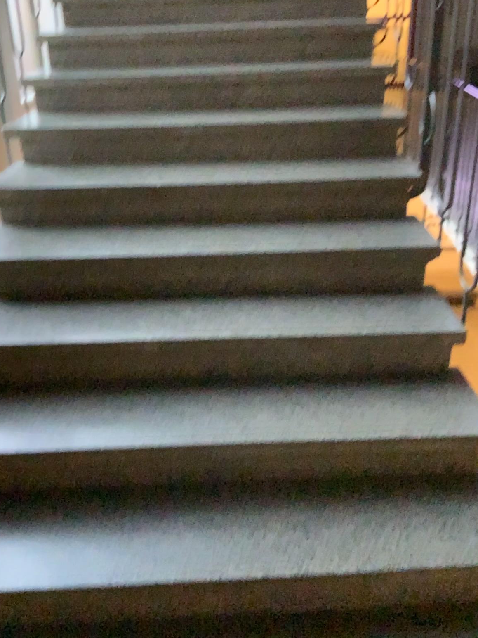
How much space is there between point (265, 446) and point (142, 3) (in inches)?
96.3

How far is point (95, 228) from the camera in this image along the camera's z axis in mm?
2422

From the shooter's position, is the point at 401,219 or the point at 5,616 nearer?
the point at 5,616

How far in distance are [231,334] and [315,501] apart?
537mm

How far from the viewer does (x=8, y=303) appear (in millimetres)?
2227

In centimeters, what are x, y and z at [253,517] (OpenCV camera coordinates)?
(4, 51, 175)

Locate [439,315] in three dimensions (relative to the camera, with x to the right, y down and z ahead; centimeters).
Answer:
(63, -1, 210)

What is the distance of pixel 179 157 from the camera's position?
8.77 ft

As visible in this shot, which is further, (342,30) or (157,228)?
(342,30)

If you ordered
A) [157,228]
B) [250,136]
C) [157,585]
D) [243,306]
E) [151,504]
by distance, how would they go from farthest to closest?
[250,136] → [157,228] → [243,306] → [151,504] → [157,585]

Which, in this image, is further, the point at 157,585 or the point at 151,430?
the point at 151,430

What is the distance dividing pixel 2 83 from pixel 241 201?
1.60m

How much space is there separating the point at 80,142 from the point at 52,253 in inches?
25.2

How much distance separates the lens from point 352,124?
262 cm

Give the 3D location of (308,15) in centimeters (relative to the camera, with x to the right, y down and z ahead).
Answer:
(33, -143, 307)

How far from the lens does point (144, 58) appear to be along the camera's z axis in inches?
120

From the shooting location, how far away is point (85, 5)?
132 inches

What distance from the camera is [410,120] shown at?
2.50 metres

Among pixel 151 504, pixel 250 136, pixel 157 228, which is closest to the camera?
pixel 151 504

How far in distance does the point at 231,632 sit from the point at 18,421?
0.81 metres

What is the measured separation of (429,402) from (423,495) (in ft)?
0.88

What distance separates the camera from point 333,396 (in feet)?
6.51

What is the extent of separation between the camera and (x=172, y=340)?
2006mm
